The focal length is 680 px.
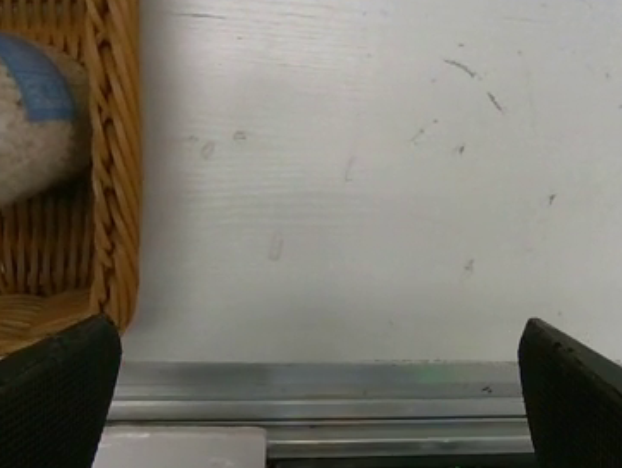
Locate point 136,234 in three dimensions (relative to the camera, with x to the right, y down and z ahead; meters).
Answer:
(-0.062, 0.000, 0.245)

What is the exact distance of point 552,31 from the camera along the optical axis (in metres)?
0.299

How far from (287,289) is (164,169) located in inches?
3.06

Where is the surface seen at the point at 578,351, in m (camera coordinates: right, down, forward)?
(0.048, 0.021, 0.117)

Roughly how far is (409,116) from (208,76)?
0.090m

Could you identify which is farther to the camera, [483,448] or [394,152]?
[483,448]

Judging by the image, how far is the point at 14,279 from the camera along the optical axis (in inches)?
11.64

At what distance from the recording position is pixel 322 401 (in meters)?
0.332

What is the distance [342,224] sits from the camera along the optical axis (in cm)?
31.0

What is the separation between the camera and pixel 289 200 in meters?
0.306

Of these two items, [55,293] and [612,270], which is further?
[612,270]

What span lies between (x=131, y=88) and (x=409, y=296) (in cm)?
15.9

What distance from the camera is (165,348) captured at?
12.44 inches

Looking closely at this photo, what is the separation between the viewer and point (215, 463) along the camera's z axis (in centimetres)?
32.3

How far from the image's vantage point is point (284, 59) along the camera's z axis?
0.293m

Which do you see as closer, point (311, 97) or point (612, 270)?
point (311, 97)

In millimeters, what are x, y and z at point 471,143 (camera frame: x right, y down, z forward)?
(74, -41, 307)

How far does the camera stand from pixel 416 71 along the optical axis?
0.298m

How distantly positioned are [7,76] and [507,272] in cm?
23.0

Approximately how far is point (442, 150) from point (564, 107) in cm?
6.0

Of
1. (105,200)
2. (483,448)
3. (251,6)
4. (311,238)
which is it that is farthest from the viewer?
(483,448)

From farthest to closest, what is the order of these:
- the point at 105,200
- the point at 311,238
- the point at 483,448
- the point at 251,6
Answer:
the point at 483,448 → the point at 311,238 → the point at 251,6 → the point at 105,200

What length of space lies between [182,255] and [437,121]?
0.426 ft
